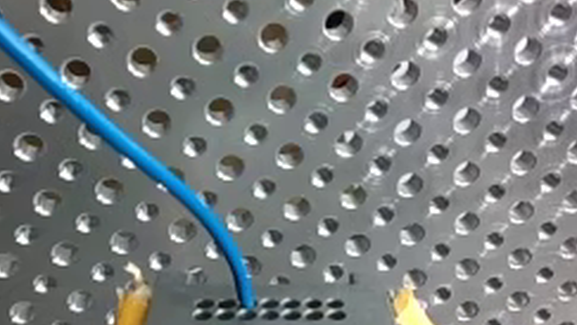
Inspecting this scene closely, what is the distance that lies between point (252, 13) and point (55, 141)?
73mm

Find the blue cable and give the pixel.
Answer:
(70, 98)

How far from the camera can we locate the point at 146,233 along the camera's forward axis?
240 millimetres

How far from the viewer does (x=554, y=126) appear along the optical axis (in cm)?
25.5

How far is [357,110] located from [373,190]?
0.101ft

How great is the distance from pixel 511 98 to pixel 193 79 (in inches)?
4.14

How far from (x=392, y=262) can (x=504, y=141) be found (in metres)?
0.058

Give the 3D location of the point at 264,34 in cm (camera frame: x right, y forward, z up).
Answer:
(-0.7, 22.4, 3.9)

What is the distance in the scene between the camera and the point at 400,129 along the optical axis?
0.812 feet

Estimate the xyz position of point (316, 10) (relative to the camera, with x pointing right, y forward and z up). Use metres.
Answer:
(0.008, 0.219, 0.045)

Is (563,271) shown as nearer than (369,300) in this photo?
No

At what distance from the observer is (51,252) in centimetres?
23.7

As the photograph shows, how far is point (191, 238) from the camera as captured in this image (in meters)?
0.245

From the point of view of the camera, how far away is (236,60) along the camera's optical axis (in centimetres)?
22.1

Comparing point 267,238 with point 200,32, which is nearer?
point 200,32

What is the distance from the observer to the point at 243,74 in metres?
0.227

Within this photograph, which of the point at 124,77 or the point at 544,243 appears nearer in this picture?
the point at 124,77

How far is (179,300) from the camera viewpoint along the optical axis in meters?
0.121
